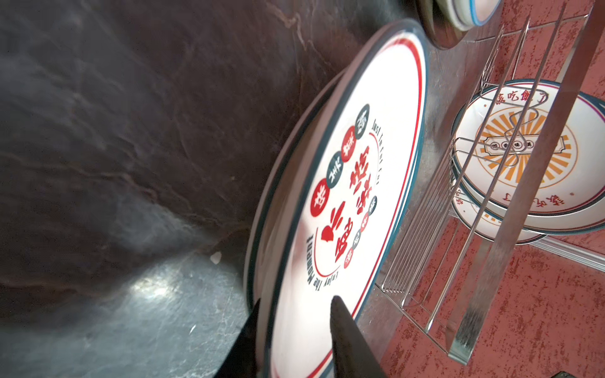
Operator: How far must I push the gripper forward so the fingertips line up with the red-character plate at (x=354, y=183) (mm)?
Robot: 73 millimeters.
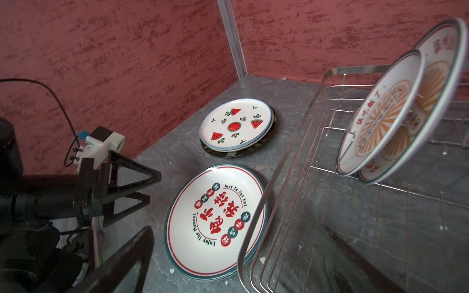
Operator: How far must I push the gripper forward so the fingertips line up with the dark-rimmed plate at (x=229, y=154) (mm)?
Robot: 284 millimeters.
